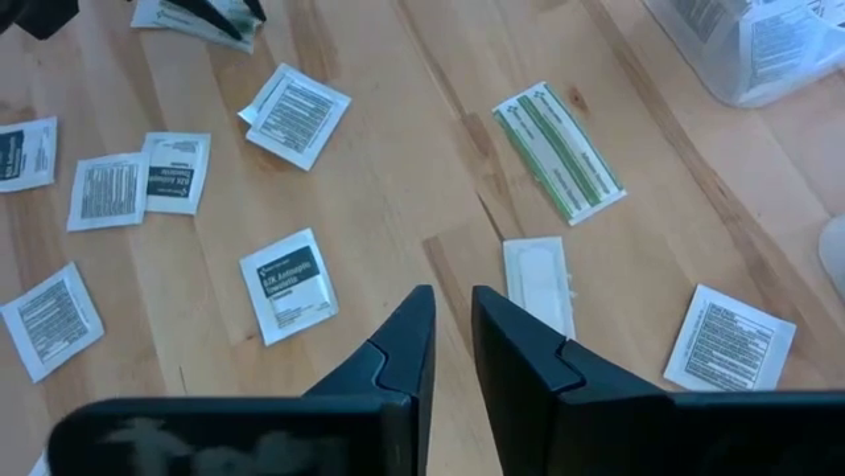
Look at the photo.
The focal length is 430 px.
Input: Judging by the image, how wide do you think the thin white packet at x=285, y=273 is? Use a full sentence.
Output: The real-world width of the thin white packet at x=285, y=273 is close to 4.9 cm.
